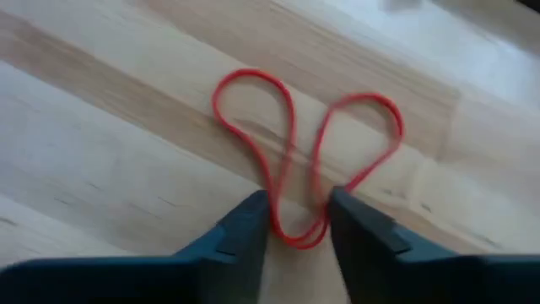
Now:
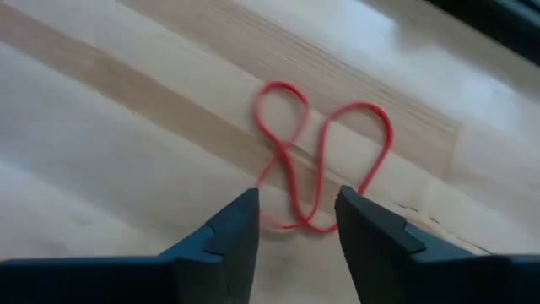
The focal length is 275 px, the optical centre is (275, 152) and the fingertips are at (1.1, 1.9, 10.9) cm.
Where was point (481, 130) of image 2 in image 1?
[482, 100]
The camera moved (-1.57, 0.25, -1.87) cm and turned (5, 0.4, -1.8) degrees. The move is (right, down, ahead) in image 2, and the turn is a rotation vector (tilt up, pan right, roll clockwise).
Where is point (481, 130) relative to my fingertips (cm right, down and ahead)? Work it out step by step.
Same point in image 1: (482, 100)
Lens distortion: small
Without the rotation = (482, 100) rotated by (-5, -0.4, 1.8) degrees = (478, 131)
Parallax in x = 478 - 481 = -3 px, too small to triangulate
Estimated depth ~ 15.5 cm
Right of the camera = (x - centre x) * depth / focal length = (481 - 275) * 15.5 / 275 = 11.6 cm
Down from the camera = (y - centre y) * depth / focal length = (130 - 152) * 15.5 / 275 = -1.2 cm
Offset = (right, down, depth) - fingertips = (11.6, -1.2, 15.5) - (1.1, 1.9, 10.9) = (10.5, -3.1, 4.6) cm
Would the fingertips close on that exact spot? no
